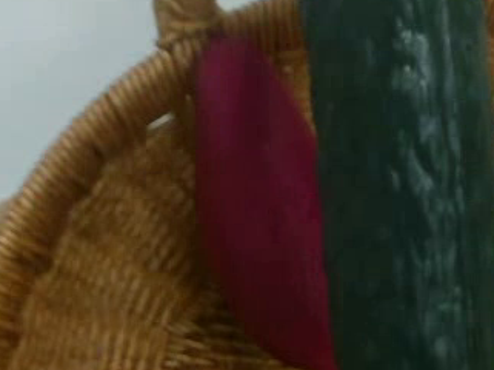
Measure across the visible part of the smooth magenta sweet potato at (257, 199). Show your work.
Real size: about 9.2 cm
Opposite edges: (243, 38), (272, 353)
Size in pixels = sqrt((272 - 243)^2 + (353 - 38)^2) = 316 px
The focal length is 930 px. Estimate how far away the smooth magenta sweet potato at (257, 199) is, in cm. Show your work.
Distance from the camera = focal length * real size / size in pixels = 930 * 9.2 / 316 = 27.1 cm
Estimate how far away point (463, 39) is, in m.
0.149
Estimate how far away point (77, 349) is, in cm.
29.4
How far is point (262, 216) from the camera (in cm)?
25.8
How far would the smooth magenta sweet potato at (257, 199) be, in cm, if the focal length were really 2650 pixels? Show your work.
Distance from the camera = focal length * real size / size in pixels = 2650 * 9.2 / 316 = 77.2 cm
